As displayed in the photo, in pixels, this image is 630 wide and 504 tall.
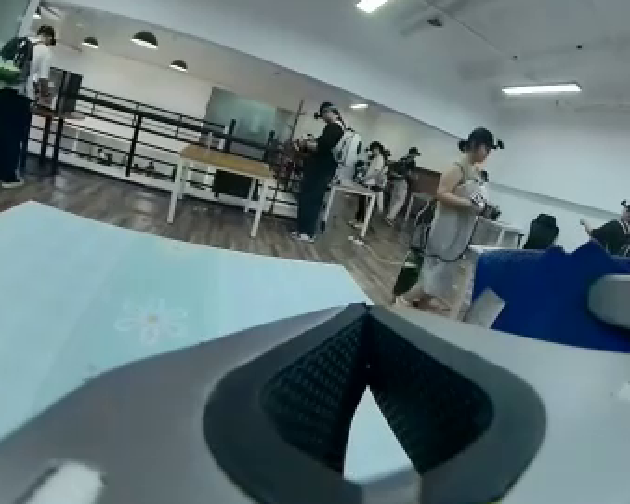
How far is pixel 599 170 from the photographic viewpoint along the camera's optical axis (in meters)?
2.894

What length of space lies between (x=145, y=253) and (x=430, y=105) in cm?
480.2

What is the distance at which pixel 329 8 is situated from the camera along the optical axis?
3015 millimetres

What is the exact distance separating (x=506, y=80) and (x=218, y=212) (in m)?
5.043

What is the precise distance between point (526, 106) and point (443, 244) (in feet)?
14.532

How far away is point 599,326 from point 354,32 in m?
4.530

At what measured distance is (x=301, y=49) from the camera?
3.235m

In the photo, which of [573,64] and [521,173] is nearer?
[573,64]

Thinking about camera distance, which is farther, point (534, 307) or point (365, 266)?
point (365, 266)

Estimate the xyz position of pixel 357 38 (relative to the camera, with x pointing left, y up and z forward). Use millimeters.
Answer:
(-543, 3122, 3313)

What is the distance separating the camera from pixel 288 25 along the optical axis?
3.032 meters

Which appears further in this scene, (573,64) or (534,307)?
(573,64)

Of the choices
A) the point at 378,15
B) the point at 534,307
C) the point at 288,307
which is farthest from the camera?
the point at 378,15

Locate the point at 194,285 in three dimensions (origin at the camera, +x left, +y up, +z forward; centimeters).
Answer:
(31.6, -9.5, 75.4)

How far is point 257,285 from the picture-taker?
0.857 m

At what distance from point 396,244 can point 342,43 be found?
321.1 cm

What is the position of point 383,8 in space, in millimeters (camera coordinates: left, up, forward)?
(-892, 3469, 2960)

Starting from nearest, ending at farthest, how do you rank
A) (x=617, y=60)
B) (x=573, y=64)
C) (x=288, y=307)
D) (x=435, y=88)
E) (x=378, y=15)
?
1. (x=288, y=307)
2. (x=617, y=60)
3. (x=573, y=64)
4. (x=378, y=15)
5. (x=435, y=88)

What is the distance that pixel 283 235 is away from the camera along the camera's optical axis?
11.408 ft

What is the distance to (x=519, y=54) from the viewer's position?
2.622 metres

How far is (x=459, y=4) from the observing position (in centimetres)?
215.6

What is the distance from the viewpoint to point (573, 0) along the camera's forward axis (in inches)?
50.75

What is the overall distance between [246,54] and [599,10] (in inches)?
168.18
